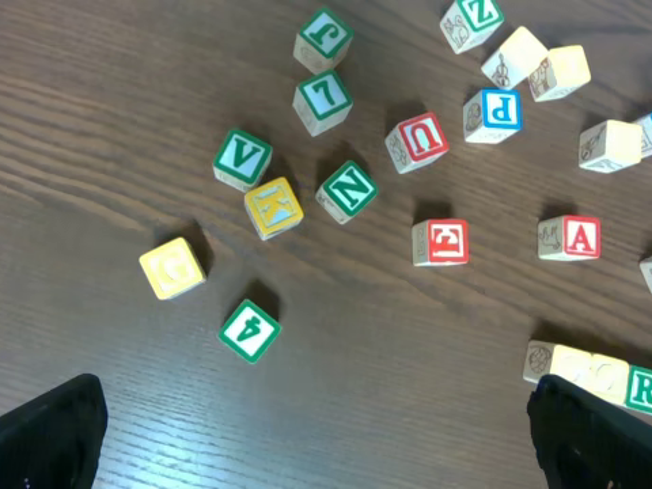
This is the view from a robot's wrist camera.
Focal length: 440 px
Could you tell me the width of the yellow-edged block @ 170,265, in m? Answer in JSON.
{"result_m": 0.030}
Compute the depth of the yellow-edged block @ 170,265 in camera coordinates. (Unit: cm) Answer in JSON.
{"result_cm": 27.5}
